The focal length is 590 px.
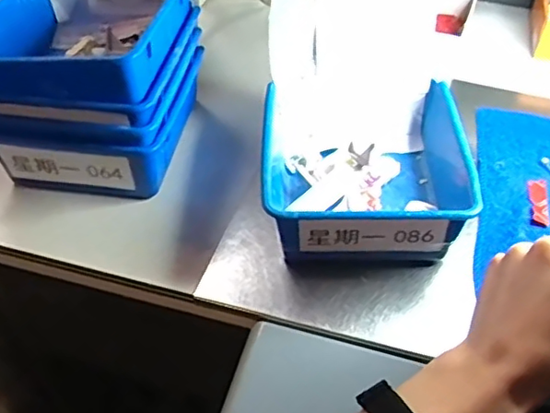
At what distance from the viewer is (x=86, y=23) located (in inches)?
22.68

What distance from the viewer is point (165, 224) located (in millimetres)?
509

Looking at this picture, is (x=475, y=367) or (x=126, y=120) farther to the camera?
(x=126, y=120)

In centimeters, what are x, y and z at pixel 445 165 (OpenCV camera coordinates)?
(15.8, -3.8, 53.7)

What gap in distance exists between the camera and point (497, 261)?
0.38 meters

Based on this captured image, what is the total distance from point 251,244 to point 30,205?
191 mm

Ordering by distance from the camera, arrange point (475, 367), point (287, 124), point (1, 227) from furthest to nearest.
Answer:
point (287, 124)
point (1, 227)
point (475, 367)

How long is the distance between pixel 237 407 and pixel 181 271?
114mm

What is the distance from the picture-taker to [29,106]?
46.0 cm

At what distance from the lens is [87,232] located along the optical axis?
49.5 cm

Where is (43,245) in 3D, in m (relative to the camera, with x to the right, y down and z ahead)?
(-0.185, 0.031, 0.481)

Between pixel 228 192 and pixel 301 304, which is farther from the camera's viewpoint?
pixel 228 192

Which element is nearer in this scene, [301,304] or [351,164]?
[301,304]

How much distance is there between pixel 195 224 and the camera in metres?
0.51

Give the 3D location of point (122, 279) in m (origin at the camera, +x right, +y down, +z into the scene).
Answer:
(-0.118, 0.057, 0.464)

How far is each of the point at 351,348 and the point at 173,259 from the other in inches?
6.28

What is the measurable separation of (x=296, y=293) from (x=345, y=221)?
7.2 centimetres

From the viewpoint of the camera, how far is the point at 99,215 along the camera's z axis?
0.51 meters

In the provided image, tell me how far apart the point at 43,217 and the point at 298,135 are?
0.24 metres

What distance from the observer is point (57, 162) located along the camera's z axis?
1.638ft

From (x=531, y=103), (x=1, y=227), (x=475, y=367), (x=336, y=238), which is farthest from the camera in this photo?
(x=531, y=103)

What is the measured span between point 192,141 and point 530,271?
0.34 meters

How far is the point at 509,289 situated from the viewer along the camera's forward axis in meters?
0.36
